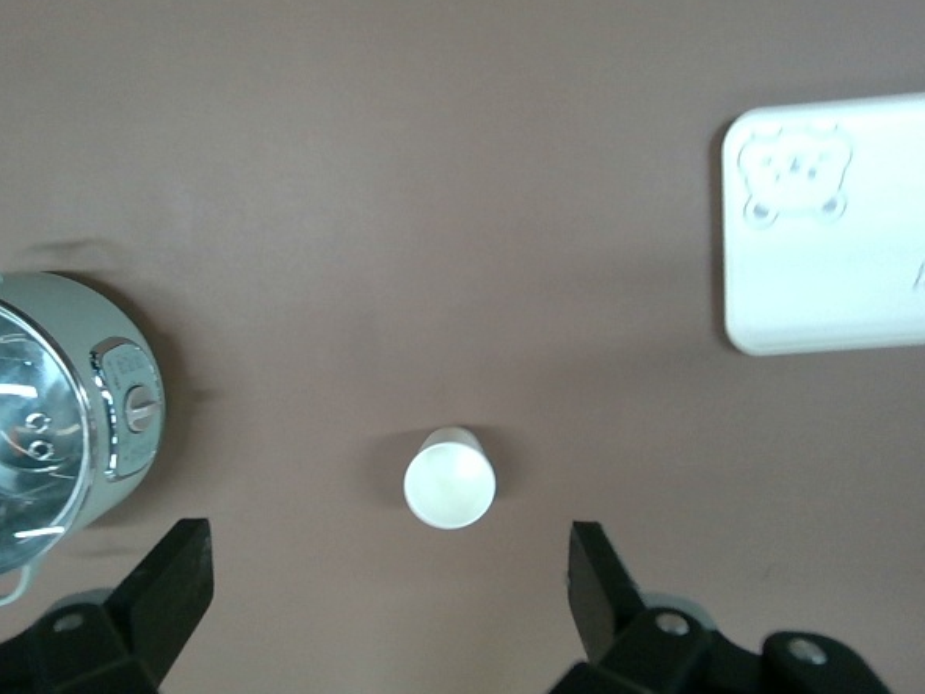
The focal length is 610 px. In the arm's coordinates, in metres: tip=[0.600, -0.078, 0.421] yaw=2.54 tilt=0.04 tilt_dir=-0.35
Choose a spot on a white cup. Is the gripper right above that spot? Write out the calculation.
White cup: pixel (449, 486)
Going straight down, the gripper lands at: (436, 345)
Error right in the picture ≈ 0.010 m
Error up in the picture ≈ -0.111 m
Picture right, in the arm's axes = (cos(yaw), sin(yaw)) = (cos(2.54), sin(2.54)) = (-0.824, 0.566)
Picture up, in the arm's axes = (-sin(yaw), cos(yaw)) = (-0.566, -0.824)
Move = error right × picture right + error up × picture up = 0.010 × (-0.824, 0.566) + (-0.111) × (-0.566, -0.824) = (0.055, 0.097) m
New position = tip + move = (0.600, -0.078) + (0.055, 0.097) = (0.655, 0.019) m
Distance to move = √(0.055² + 0.097²) = 0.112 m
Lined up (within 0.02 m)? 0.112 ≥ 0.02, so no
